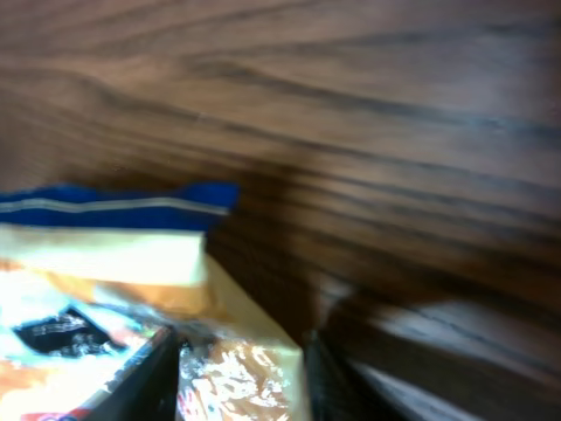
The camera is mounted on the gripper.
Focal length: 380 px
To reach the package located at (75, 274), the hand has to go left.
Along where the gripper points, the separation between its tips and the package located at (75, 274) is 14 millimetres.
